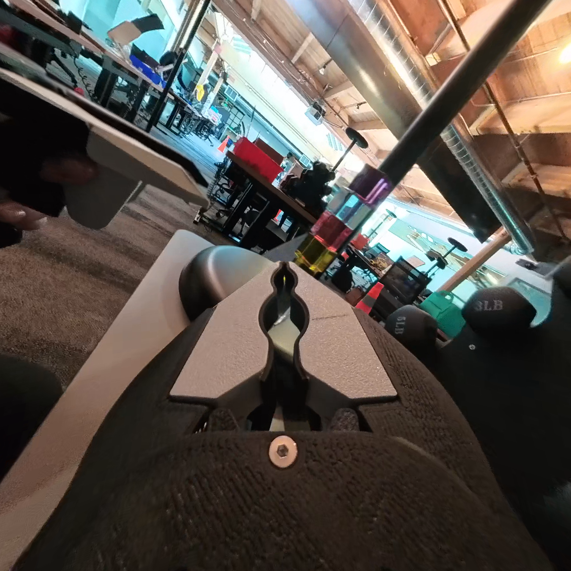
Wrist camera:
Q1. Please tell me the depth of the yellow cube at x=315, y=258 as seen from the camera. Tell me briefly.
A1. From where the picture was taken, the yellow cube at x=315, y=258 is about 0.223 meters away.

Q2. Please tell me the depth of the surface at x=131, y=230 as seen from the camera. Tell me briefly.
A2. From where the picture was taken, the surface at x=131, y=230 is about 1.526 meters away.

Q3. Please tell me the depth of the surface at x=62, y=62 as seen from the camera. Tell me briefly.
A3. From where the picture was taken, the surface at x=62, y=62 is about 2.918 meters away.

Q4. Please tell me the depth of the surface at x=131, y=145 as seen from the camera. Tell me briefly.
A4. From where the picture was taken, the surface at x=131, y=145 is about 0.127 meters away.

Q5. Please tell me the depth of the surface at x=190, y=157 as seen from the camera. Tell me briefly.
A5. From where the picture was taken, the surface at x=190, y=157 is about 4.282 meters away.

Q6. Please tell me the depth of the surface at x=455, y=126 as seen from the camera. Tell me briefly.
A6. From where the picture was taken, the surface at x=455, y=126 is about 3.184 meters away.

